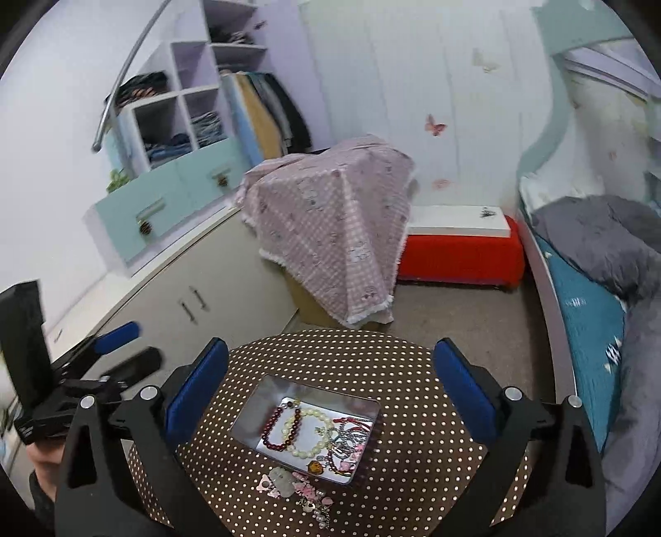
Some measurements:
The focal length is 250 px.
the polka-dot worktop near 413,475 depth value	19.6 cm.
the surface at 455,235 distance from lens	119.2 cm.
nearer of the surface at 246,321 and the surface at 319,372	The surface at 319,372.
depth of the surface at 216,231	91.2 cm.
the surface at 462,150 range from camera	118.5 cm.
